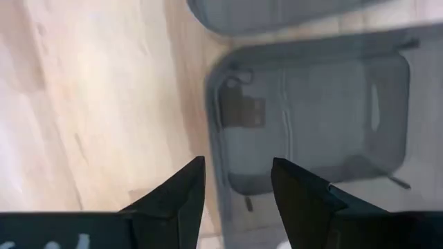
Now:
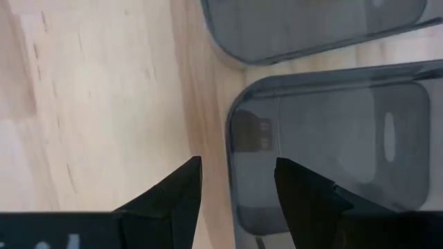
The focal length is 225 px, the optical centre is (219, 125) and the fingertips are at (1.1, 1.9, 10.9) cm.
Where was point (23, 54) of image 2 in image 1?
[29, 32]
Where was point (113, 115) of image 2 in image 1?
[113, 88]
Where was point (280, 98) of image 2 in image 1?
[266, 69]
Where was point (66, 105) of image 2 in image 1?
[70, 79]
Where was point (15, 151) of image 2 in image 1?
[30, 122]
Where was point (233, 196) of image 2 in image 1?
[225, 165]
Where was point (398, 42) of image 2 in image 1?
[381, 11]
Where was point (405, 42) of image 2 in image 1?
[388, 11]
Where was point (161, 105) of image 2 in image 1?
[156, 79]
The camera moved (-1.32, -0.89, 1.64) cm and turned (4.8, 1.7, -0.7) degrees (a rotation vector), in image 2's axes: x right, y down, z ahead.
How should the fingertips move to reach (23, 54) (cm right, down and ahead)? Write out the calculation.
In image 1: (29, 32)
Lens distortion: small
Without the rotation = (29, 32) rotated by (-4.8, -1.7, 0.7) degrees = (25, 49)
Parallax in y = 49 - 54 = -5 px, too small to triangulate
Estimated depth ~ 16.3 cm
Right of the camera ~ -14.4 cm
Down from the camera ~ -5.3 cm
Offset = (right, down, depth) - fingertips = (-14.4, -5.3, 16.3) - (1.1, 1.9, 10.9) = (-15.5, -7.2, 5.4) cm
Is that point where the fingertips would close? no
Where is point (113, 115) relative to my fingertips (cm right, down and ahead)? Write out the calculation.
In image 1: (113, 88)
Lens distortion: small
Without the rotation = (113, 88) rotated by (-4.8, -1.7, 0.7) degrees = (106, 105)
Parallax in y = 105 - 115 = -10 px
Pixels from centre = 105 - 125 = -20 px
Depth = (focal length * move down - pixels from centre * move ahead) / parallax = (225 * (-0.89) - (-20) * 1.64) / (-10) = (-200.25 - (-32.8)) / (-10) = -167.45 / (-10) = 16.7 cm
Right of the camera = (x - centre x) * depth / focal length = (113 - 219) * 16.7 / 225 = -7.9 cm
Down from the camera = (y - centre y) * depth / focal length = (115 - 125) * 16.7 / 225 = -0.7 cm
Offset = (right, down, depth) - fingertips = (-7.9, -0.7, 16.7) - (1.1, 1.9, 10.9) = (-9.0, -2.6, 5.8) cm
Is that point where the fingertips would close? no
